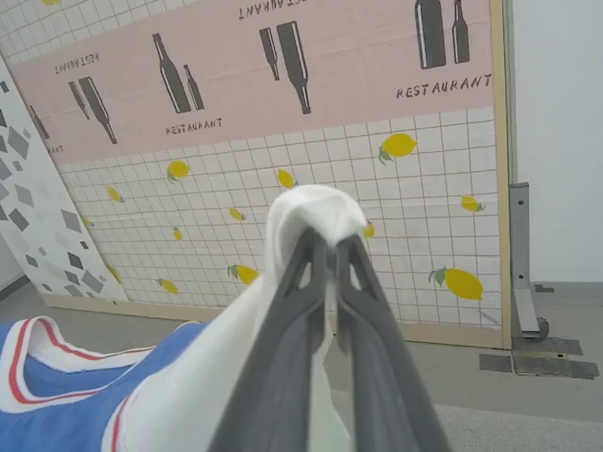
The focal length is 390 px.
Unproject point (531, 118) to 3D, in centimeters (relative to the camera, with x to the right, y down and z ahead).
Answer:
(51.6, -23.9, 84.1)

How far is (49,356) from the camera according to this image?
0.937 feet

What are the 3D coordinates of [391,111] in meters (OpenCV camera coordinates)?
(0.183, -0.230, 0.771)

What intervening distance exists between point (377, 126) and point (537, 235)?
1.717 ft

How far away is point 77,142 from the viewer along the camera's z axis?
1147mm

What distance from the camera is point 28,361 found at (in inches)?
10.99

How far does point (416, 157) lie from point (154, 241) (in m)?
0.844

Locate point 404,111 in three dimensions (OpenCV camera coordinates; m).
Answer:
(0.206, -0.229, 0.761)

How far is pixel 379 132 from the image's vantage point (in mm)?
802

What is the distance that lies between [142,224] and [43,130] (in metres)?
0.402

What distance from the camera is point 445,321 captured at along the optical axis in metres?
0.976

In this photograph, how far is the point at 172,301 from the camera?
54.21 inches

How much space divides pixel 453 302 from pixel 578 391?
301mm

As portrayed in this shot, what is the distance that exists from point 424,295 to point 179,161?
2.339ft

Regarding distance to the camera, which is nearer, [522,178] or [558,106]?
[558,106]

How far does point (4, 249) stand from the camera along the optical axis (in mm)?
1951

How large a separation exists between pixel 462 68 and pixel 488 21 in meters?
0.085

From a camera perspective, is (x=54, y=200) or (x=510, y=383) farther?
(x=54, y=200)

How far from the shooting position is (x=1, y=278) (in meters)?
1.950

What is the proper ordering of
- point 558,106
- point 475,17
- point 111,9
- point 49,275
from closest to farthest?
point 475,17 → point 558,106 → point 111,9 → point 49,275

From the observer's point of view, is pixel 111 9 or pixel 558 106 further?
pixel 111 9

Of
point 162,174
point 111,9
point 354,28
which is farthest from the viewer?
point 162,174

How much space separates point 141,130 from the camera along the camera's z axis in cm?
103.6
